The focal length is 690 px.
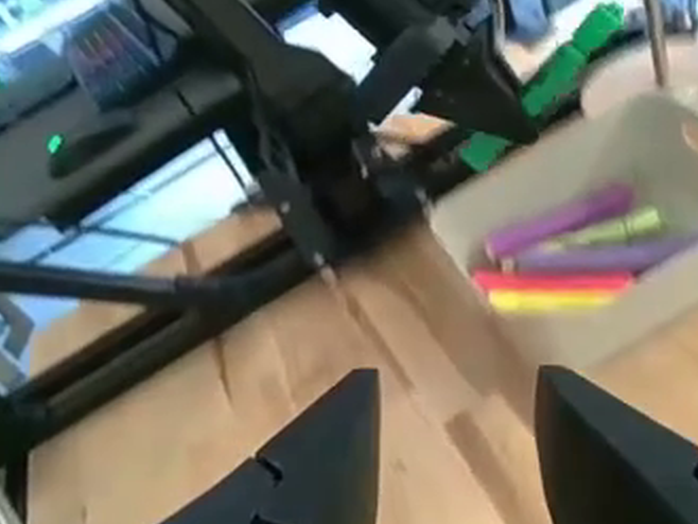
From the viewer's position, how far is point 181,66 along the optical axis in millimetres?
955

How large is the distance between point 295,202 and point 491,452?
0.306 meters

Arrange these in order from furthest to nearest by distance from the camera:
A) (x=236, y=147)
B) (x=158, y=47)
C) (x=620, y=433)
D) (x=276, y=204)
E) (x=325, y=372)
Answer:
(x=158, y=47) → (x=236, y=147) → (x=276, y=204) → (x=325, y=372) → (x=620, y=433)

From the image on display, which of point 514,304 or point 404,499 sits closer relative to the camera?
point 404,499

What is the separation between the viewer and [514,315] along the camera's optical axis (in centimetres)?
40.4

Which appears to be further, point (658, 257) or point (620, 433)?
point (658, 257)

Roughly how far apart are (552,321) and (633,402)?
7.4cm

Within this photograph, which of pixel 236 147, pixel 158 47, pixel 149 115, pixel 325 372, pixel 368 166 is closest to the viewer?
pixel 325 372

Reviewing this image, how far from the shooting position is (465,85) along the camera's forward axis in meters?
0.389

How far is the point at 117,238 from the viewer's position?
841 mm

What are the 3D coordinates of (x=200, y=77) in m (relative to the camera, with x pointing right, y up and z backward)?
(-0.194, 0.243, -0.925)

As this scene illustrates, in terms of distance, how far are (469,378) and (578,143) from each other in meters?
0.190

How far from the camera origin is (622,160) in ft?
1.679

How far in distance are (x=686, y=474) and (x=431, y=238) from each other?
1.759ft

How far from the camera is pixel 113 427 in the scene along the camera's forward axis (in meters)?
0.592

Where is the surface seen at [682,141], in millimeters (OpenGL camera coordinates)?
(237, 86, -475)

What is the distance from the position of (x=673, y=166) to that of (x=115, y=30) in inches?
38.75

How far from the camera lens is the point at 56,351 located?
0.696m

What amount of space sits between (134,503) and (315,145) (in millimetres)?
307

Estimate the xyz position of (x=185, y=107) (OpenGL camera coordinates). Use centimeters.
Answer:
(-20.4, 19.5, -88.5)

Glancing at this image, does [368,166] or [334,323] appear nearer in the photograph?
[334,323]

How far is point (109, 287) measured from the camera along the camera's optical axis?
1.865 ft

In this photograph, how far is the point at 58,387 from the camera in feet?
2.100
